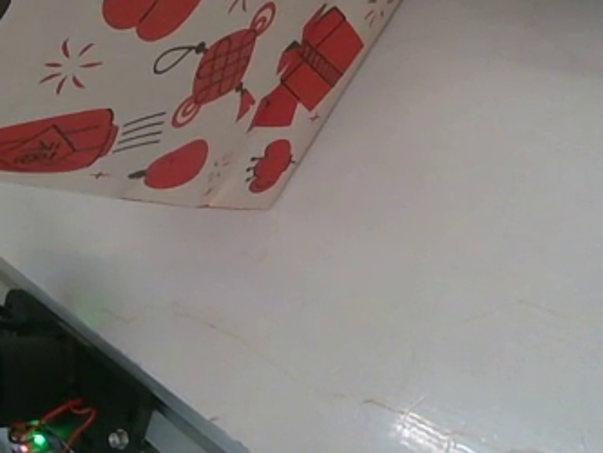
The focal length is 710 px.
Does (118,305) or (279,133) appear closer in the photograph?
(279,133)

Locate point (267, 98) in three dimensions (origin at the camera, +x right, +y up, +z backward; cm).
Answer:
(-1.7, 6.4, -35.4)

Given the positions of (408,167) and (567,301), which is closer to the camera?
(567,301)

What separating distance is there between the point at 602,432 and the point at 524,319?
5.6 cm

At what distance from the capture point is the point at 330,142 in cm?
40.7

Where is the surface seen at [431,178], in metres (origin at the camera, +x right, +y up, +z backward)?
(0.067, 0.025, -0.362)

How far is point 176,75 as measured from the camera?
30.1 centimetres

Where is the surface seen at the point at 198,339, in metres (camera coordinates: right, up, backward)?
(-0.066, -0.072, -0.461)

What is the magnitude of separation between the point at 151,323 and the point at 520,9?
0.311 metres

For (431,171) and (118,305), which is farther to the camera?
(118,305)

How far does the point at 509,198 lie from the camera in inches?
13.15

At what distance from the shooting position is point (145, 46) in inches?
11.00

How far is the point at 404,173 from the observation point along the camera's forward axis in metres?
0.373

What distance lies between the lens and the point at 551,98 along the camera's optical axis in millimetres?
325

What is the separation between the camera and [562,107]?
0.322m

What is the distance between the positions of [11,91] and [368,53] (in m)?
0.208

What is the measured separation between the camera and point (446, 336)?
0.349 meters

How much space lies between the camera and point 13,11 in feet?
0.751

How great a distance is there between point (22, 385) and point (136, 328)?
0.081 m

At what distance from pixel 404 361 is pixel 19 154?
207 millimetres

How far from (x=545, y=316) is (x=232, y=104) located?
0.174 m

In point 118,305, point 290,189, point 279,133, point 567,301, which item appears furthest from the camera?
point 118,305

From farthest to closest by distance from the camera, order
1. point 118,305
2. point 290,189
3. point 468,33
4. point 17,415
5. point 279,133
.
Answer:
point 118,305 → point 17,415 → point 290,189 → point 279,133 → point 468,33
